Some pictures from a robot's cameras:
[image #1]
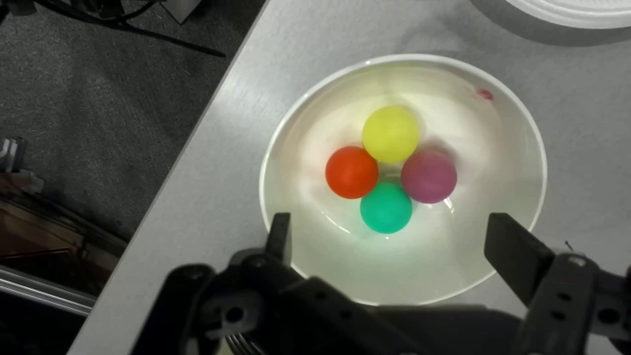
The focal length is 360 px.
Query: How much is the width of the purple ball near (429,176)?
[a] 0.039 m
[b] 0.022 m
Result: [a]
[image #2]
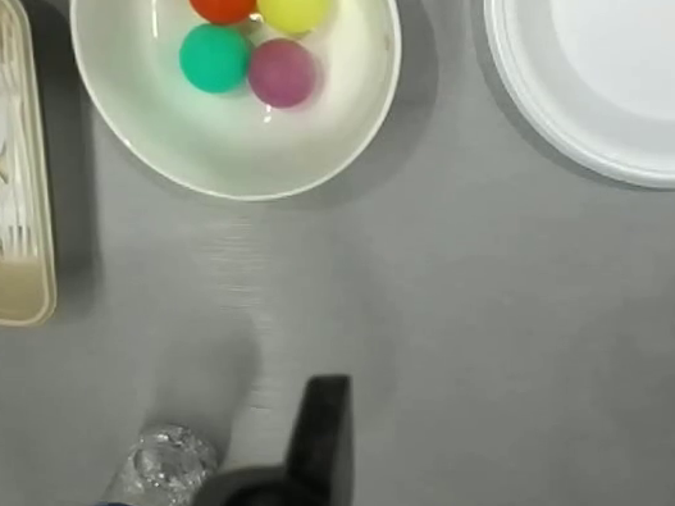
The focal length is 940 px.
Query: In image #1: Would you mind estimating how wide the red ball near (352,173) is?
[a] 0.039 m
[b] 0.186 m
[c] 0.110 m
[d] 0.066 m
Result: [a]
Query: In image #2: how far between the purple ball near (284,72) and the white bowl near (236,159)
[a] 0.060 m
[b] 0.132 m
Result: [a]
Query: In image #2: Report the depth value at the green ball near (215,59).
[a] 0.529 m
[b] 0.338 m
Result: [a]
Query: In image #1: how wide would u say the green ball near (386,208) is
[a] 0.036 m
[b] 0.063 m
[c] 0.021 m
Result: [a]
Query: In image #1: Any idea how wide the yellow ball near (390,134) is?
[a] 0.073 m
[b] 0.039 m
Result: [b]
